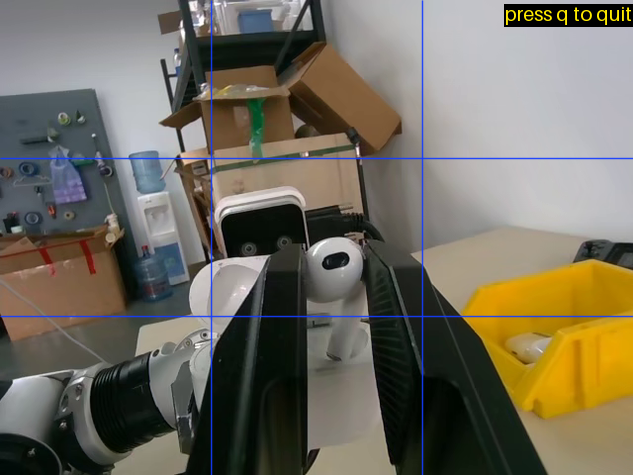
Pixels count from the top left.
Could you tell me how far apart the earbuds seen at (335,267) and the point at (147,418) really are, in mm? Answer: 190 mm.
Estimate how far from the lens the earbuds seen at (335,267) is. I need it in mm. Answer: 95 mm.
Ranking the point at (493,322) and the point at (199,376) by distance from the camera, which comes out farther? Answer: The point at (493,322).
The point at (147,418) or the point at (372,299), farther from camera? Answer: The point at (147,418).
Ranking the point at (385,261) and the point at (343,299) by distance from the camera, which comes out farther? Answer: The point at (343,299).
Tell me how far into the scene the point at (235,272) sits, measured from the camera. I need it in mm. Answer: 137 mm.
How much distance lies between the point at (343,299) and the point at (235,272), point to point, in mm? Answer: 51 mm.
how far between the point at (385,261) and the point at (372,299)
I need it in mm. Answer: 10 mm.
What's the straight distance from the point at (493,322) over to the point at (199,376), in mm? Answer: 366 mm.
